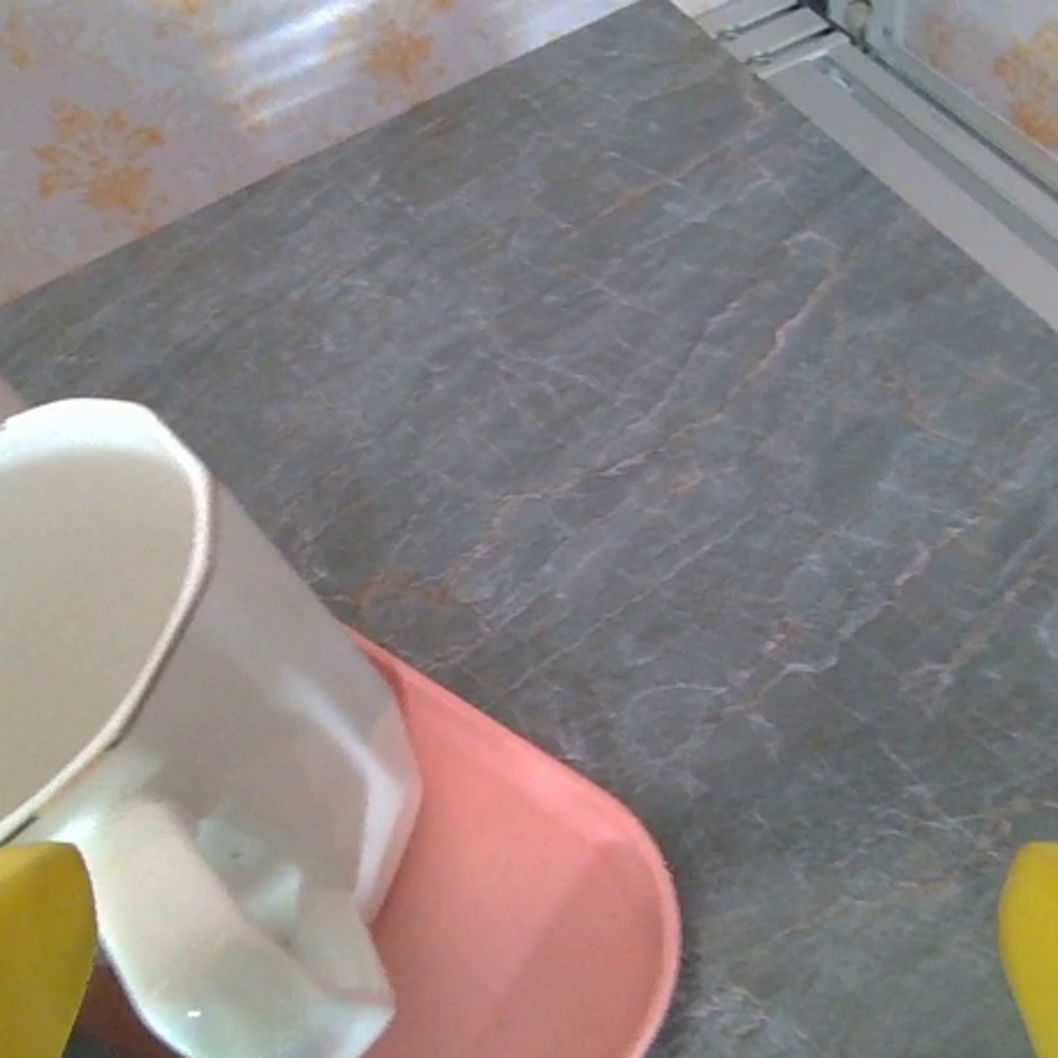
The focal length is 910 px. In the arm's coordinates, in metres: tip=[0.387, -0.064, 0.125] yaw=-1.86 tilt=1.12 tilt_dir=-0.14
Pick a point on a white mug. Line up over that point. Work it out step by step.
White mug: pixel (72, 672)
Where the gripper would land: (708, 1042)
Gap right in the image ≈ -0.114 m
Gap up in the image ≈ 0.064 m
Image right, in the arm's axes = (cos(yaw), sin(yaw)) = (cos(-1.86), sin(-1.86)) = (-0.285, -0.958)
Image up, in the arm's axes = (-sin(yaw), cos(yaw)) = (0.958, -0.285)
Move = gap right × image right + gap up × image up = -0.114 × (-0.285, -0.958) + 0.064 × (0.958, -0.285) = (0.094, 0.091) m
Goal = tip + move = (0.387, -0.064) + (0.094, 0.091) = (0.481, 0.027) m
Length of the move = √(0.094² + 0.091²) = 0.131 m
Already lined up (within 0.02 m)? 0.131 ≥ 0.02, so no
